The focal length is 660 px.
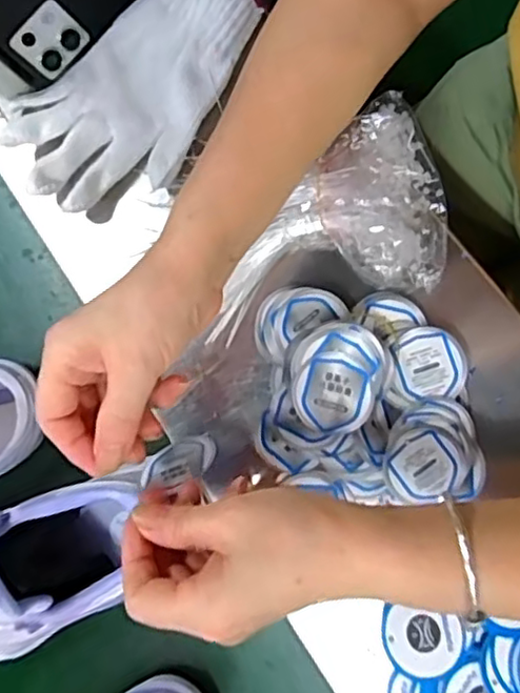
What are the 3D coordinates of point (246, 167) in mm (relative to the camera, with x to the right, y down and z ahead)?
(-7, -98, 347)

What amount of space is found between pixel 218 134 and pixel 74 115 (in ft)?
0.58

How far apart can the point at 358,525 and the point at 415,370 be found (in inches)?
4.89

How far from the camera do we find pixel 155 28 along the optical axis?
0.45 m

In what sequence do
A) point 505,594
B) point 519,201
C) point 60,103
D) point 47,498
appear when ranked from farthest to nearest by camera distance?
point 519,201, point 60,103, point 47,498, point 505,594

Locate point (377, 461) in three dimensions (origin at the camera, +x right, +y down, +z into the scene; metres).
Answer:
(0.074, 0.069, 0.426)

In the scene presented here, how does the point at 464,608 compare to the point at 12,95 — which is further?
the point at 12,95

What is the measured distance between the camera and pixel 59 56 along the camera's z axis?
0.47m

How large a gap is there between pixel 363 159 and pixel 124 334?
20.1 cm

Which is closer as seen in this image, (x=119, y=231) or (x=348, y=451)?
(x=348, y=451)

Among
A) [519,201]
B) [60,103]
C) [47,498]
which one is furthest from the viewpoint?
[519,201]

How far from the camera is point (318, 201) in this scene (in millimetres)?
427

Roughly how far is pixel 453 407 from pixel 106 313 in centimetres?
21.9

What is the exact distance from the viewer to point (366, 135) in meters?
0.42

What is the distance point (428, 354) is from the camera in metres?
0.42

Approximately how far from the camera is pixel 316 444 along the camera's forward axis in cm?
43.5

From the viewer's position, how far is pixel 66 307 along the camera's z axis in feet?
1.66

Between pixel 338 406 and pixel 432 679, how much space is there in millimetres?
166

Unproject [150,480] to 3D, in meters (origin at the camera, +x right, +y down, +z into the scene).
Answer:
(-0.063, 0.074, 0.406)

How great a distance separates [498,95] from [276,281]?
0.845 feet

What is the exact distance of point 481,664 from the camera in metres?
0.41

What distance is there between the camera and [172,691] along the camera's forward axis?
461 millimetres
